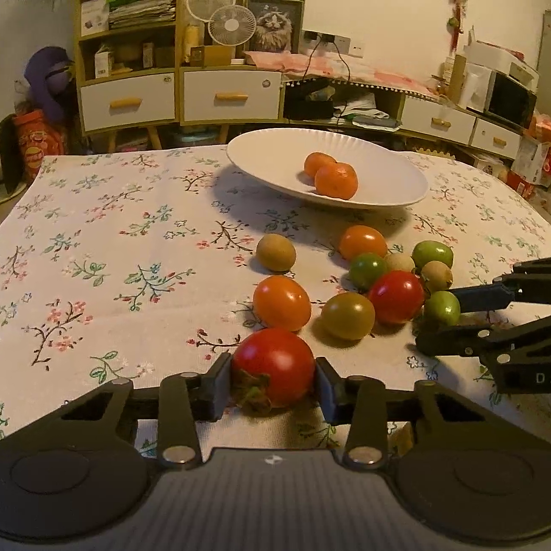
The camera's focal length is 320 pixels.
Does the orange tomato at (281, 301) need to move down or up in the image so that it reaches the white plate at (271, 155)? up
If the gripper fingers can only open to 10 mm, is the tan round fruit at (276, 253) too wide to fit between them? yes
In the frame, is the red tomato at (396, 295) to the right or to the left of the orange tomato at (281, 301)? right
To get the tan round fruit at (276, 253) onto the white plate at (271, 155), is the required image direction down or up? up
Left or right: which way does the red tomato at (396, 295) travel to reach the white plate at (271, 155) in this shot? left
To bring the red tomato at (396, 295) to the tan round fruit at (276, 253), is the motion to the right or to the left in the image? left
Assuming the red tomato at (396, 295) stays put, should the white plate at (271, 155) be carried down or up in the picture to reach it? down
